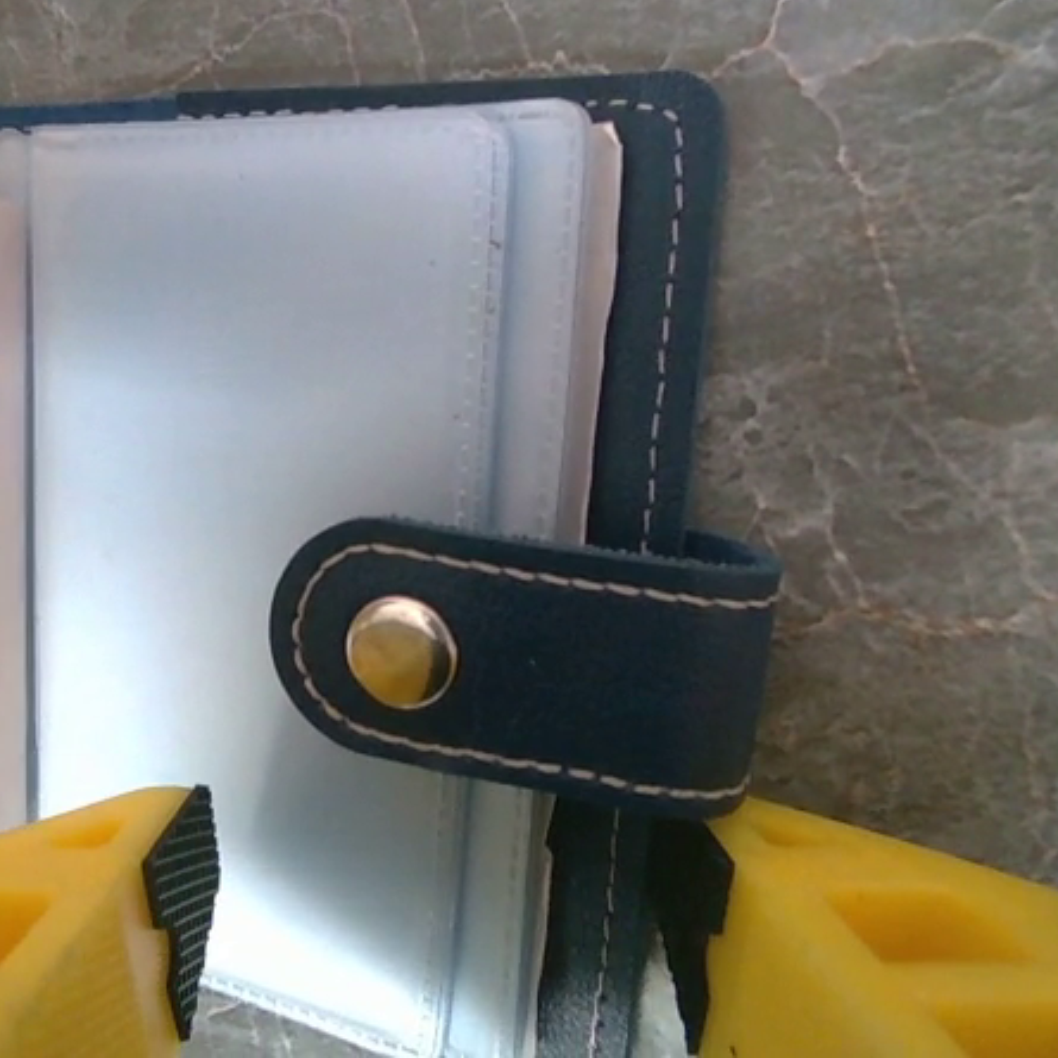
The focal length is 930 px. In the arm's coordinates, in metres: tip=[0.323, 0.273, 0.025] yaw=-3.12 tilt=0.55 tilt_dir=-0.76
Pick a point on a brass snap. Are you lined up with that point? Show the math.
Brass snap: at (400, 643)
Going straight down, the gripper lands at: (440, 825)
Offset right in the picture ≈ 0.002 m
Offset up in the picture ≈ 0.022 m
Picture right, in the arm's axes = (cos(yaw), sin(yaw)) = (cos(-3.12), sin(-3.12)) = (-1.000, -0.022)
Picture up, in the arm's axes = (-sin(yaw), cos(yaw)) = (0.022, -1.000)
Move = offset right × picture right + offset up × picture up = 0.002 × (-1.000, -0.022) + 0.022 × (0.022, -1.000) = (-0.002, -0.022) m
Target = tip + move = (0.323, 0.273) + (-0.002, -0.022) = (0.321, 0.251) m
Distance to move = √((-0.002)² + (-0.022)²) = 0.022 m
Lined up (within 0.02 m)? 0.022 ≥ 0.02, so no
